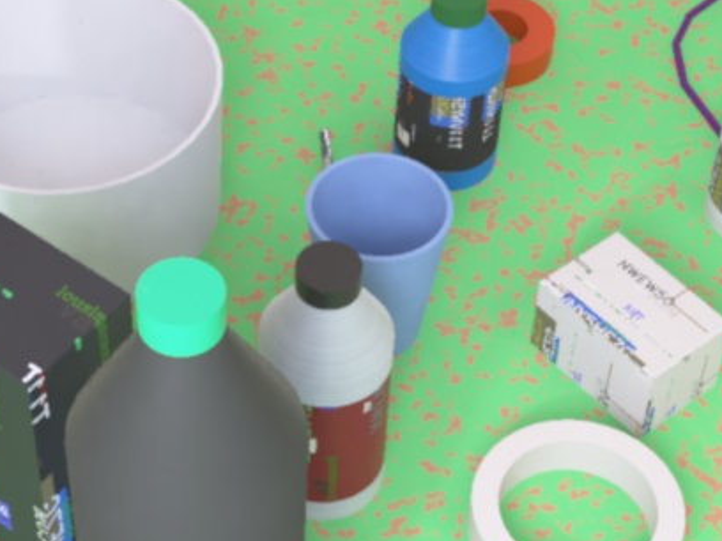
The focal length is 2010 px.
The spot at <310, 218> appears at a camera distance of 0.99 m.
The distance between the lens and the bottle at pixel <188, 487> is 0.69 m.
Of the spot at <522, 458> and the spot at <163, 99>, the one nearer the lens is the spot at <522, 458>.
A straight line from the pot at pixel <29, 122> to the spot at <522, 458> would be 0.36 m long.
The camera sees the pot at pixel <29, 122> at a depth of 1.15 m.
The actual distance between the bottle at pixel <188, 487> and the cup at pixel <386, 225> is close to 0.38 m.
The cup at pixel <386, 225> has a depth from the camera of 1.05 m.
